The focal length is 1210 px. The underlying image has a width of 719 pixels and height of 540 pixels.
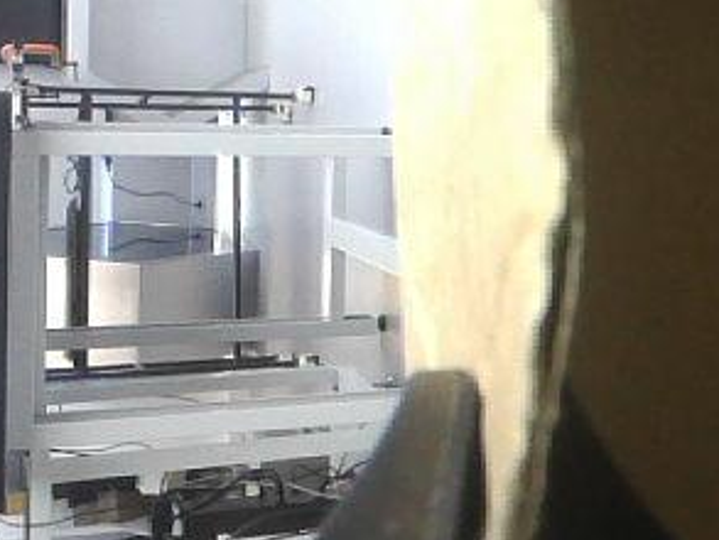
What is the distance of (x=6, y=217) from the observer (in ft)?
6.92

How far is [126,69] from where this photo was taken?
4.30 metres

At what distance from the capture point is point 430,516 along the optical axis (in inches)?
3.54

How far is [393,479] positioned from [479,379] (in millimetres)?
18

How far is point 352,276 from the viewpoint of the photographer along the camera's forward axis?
11.200 ft

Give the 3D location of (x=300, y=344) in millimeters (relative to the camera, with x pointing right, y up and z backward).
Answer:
(-158, -202, -3407)

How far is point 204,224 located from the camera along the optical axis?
4541 mm

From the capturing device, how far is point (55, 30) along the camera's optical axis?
4.17 metres

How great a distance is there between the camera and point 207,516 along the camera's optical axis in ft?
8.26

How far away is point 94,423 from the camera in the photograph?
2473mm

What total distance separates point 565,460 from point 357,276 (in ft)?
10.71

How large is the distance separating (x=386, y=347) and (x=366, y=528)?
3.01 metres

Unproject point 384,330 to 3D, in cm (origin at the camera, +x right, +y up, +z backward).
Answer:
(6.4, -15.1, -311.7)

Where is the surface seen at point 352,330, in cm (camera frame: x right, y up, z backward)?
(-1.7, -15.5, -321.5)

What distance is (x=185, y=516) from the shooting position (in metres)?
2.54
